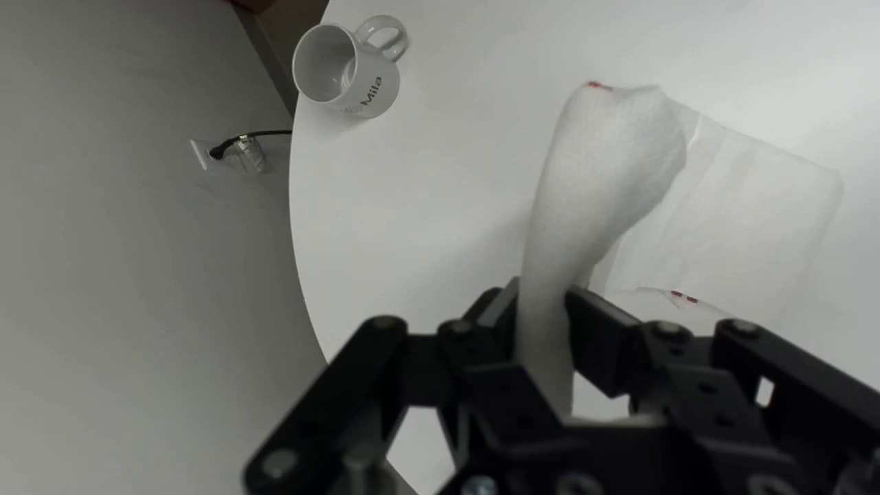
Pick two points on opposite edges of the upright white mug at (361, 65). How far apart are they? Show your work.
True size: about 11.8 cm
Edges: (294, 51), (399, 73)
Size in pixels = sqrt((399 - 294)^2 + (73 - 51)^2) = 107 px
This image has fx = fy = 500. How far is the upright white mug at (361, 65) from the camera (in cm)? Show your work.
Distance from the camera = focal length * true size / size in pixels = 500 * 11.8 / 107 = 55.1 cm
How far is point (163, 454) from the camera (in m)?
0.69
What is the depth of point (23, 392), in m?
0.59
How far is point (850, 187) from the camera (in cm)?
43.8
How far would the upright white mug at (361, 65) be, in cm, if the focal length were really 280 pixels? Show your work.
Distance from the camera = focal length * true size / size in pixels = 280 * 11.8 / 107 = 30.9 cm
